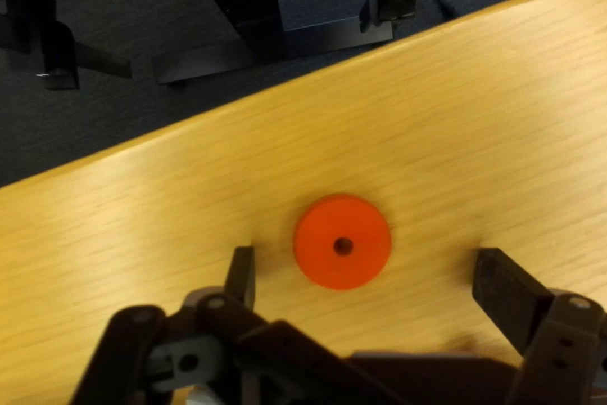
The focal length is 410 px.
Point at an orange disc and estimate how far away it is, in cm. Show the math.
Pixel: (343, 238)
Edge pixels: (299, 221), (385, 264)
Span in the image = √((385 - 299)² + (264 - 221)²) = 96 px
Physical span ≈ 3.6 cm
Distance from the camera = focal length · physical span / span in the image = 410 · 3.6 / 96 = 15.4 cm
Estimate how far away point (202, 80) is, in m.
1.12
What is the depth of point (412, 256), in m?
0.16
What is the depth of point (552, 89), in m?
0.15
